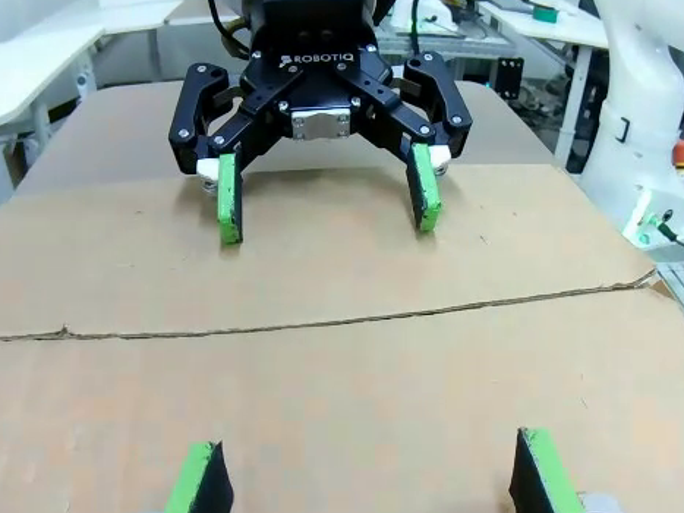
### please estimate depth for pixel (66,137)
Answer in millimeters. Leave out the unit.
582

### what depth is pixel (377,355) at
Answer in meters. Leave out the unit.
0.183

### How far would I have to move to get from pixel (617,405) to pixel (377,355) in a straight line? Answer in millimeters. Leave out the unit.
88

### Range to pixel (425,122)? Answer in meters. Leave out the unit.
0.259

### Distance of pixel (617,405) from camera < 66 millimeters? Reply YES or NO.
NO

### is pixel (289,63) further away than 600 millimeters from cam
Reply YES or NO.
NO

